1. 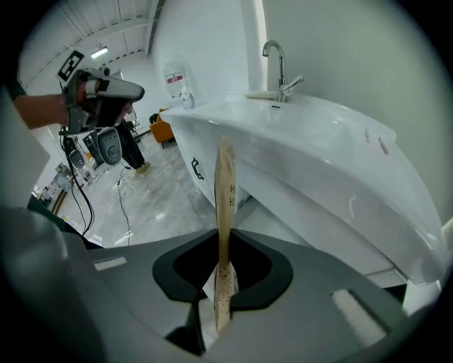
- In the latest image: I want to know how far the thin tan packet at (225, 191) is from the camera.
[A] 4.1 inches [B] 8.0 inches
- [A] 4.1 inches
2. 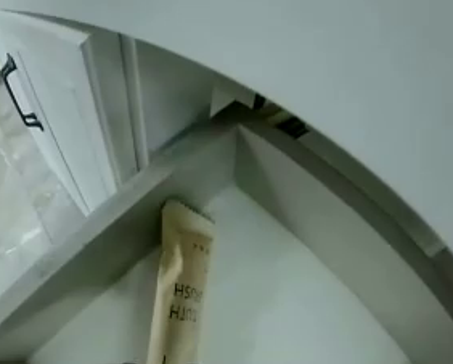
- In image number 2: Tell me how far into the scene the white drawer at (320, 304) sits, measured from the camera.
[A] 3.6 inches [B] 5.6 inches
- [B] 5.6 inches
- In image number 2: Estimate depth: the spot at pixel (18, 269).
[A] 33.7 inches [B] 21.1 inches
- [B] 21.1 inches
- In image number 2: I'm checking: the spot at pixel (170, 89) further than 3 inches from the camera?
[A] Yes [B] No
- [A] Yes
